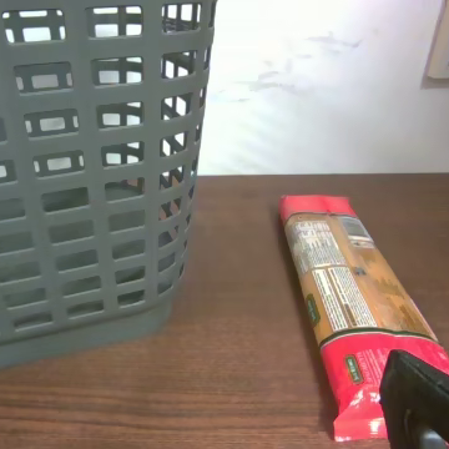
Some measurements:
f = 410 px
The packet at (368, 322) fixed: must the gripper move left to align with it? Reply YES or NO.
NO
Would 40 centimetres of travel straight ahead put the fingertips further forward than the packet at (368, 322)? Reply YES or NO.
YES
